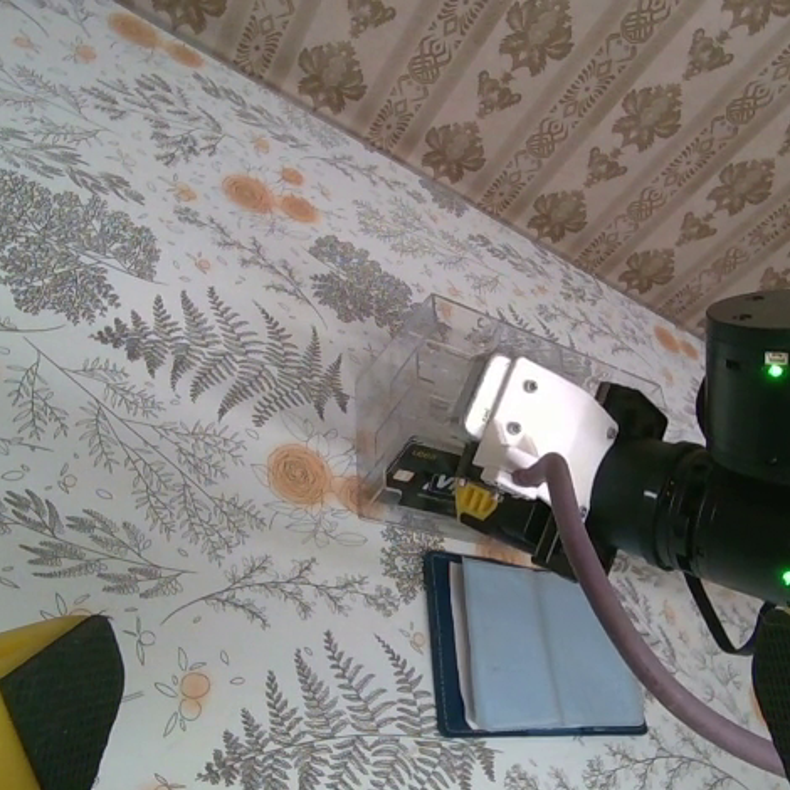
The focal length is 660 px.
The open card holder located at (526, 647), left or right of the fingertips, and how much? (in cm) Just the number. Use signs: + is right.
Answer: +6.0
Compute the distance along the gripper's forward axis from the finger tips to the open card holder located at (526, 647). (in cm) Just the number.
Answer: 22.1
